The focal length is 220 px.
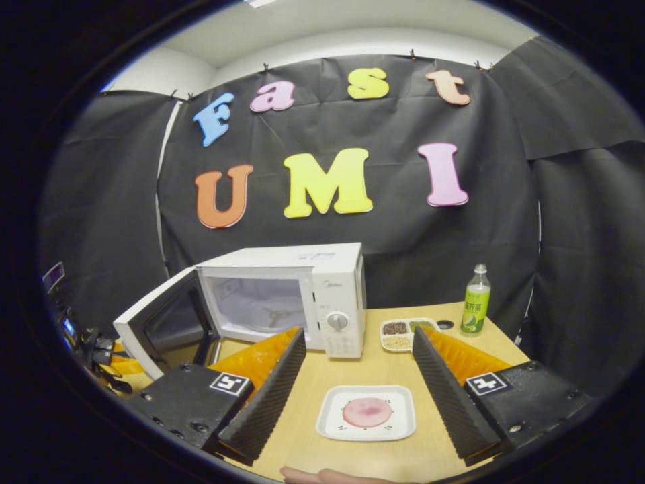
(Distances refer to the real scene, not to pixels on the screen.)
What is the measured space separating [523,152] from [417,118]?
1.657 feet

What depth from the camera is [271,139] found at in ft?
2.726

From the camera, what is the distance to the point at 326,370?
393mm

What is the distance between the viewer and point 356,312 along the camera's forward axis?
392mm

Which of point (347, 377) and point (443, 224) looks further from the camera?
point (443, 224)

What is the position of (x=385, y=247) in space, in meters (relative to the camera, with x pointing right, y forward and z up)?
(0.238, 0.791, -0.022)

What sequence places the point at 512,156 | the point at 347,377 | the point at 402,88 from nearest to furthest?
the point at 347,377, the point at 512,156, the point at 402,88

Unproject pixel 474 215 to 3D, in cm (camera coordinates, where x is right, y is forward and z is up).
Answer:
(57.4, 67.1, 12.0)

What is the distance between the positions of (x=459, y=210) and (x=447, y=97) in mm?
609

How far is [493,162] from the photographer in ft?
1.990

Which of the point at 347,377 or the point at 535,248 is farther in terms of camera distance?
the point at 535,248

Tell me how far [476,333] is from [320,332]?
391 mm

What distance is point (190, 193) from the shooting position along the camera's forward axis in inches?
33.11

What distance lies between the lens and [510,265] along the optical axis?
24.75 inches

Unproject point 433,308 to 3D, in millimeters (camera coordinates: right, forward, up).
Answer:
(362, 623, -254)

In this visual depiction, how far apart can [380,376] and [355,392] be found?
2.88 inches

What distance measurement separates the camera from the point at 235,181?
85.2 cm

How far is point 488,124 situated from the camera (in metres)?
0.580

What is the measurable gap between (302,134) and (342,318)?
2.677 feet

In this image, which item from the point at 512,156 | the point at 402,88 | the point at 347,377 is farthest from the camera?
the point at 402,88

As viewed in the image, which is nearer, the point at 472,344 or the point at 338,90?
the point at 472,344

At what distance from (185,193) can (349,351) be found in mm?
975

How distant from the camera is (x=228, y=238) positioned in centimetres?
87.9
